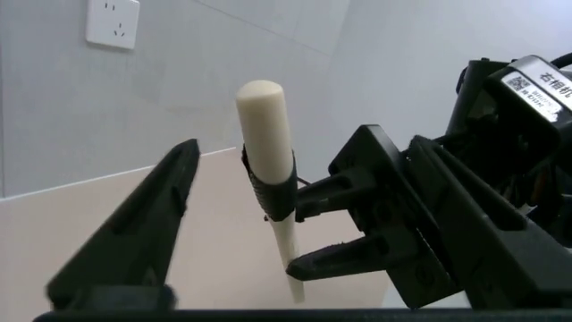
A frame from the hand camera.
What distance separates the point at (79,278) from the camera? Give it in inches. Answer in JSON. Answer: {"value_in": 2.7}
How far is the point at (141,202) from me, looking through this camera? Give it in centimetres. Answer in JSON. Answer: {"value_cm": 9.0}
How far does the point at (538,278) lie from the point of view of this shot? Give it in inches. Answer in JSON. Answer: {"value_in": 2.6}
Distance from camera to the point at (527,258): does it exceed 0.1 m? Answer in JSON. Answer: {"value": false}
